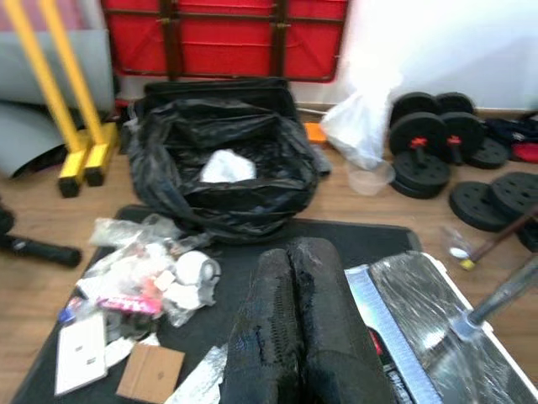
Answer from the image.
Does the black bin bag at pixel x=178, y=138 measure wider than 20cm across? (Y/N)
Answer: Y
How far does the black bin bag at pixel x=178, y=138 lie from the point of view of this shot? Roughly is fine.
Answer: About 100cm
